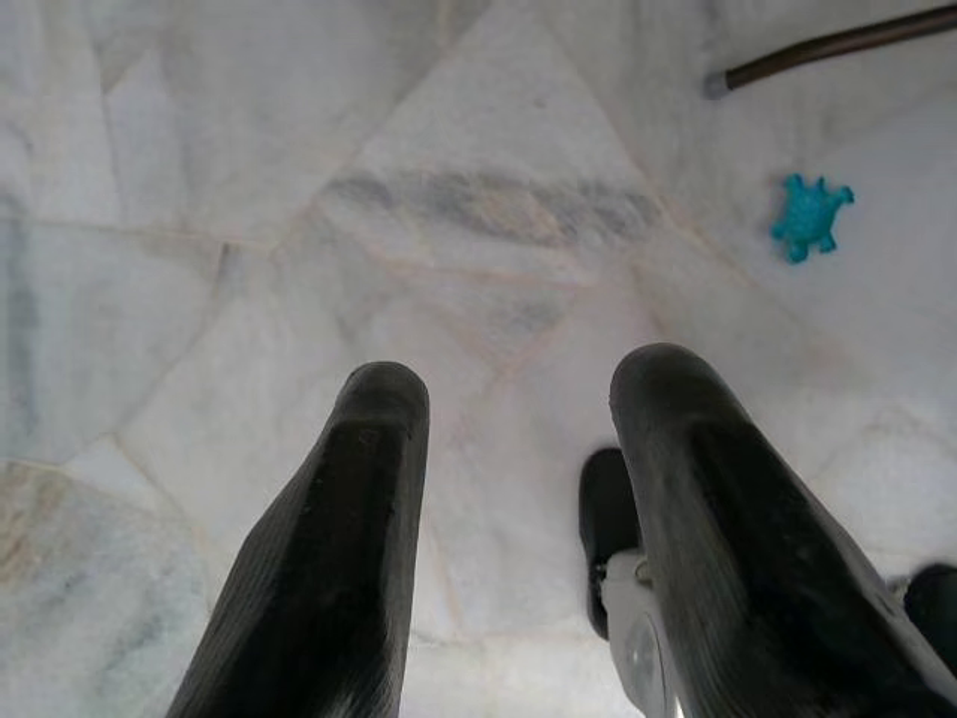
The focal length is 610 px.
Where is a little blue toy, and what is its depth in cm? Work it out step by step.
Pixel: (808, 216)
Opposite edges: (791, 264), (823, 178)
Size in pixels = √((823 − 791)² + (264 − 178)²) = 92 px
Actual size ≈ 9.3 cm
Distance = focal length × actual size / size in pixels = 610 × 9.3 / 92 = 61.7 cm
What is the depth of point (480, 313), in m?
0.67
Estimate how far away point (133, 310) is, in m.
0.73
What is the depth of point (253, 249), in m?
0.71
